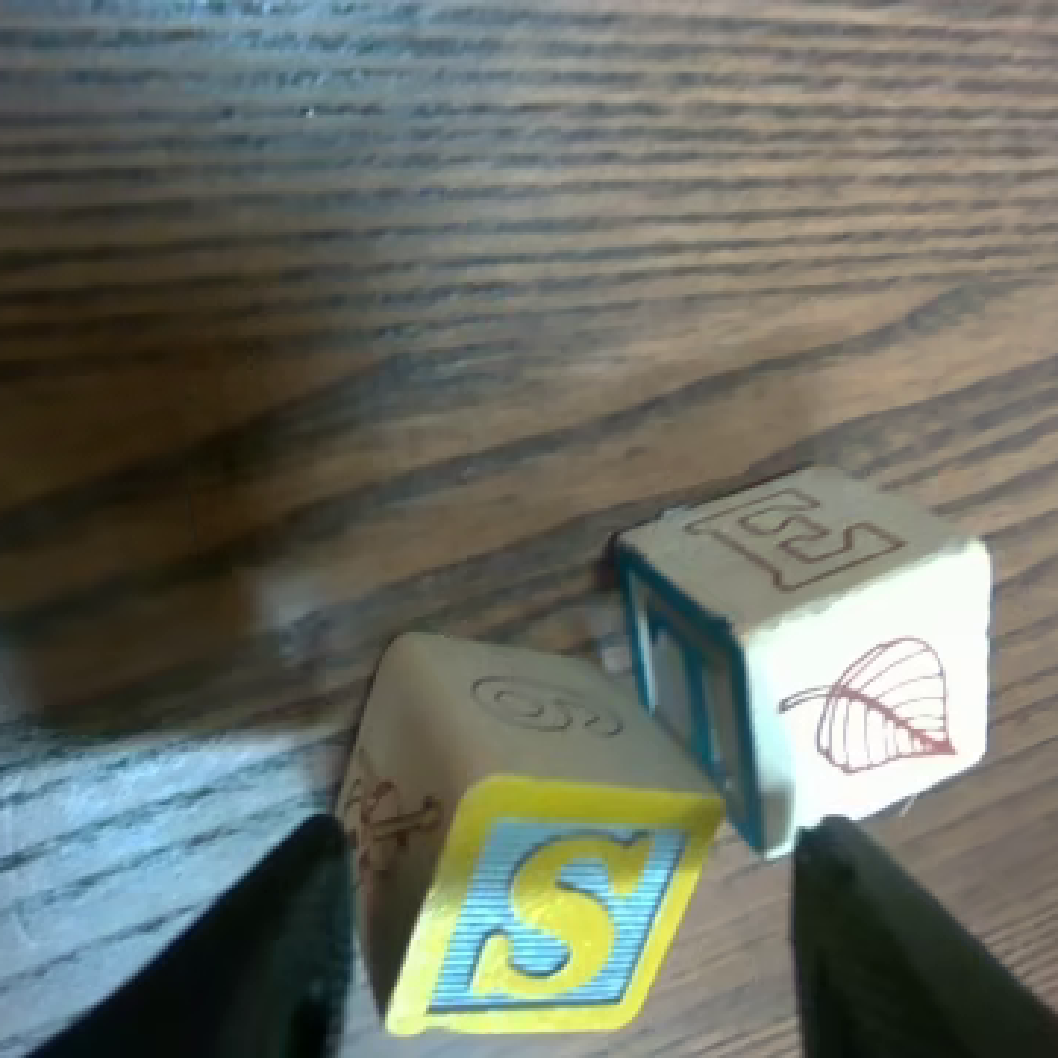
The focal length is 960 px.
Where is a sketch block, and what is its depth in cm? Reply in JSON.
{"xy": [806, 589], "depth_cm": 9.7}
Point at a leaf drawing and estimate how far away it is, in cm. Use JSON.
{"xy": [886, 700], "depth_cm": 10.0}
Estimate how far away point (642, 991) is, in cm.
10.2
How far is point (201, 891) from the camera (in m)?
0.113
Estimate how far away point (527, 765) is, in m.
0.091
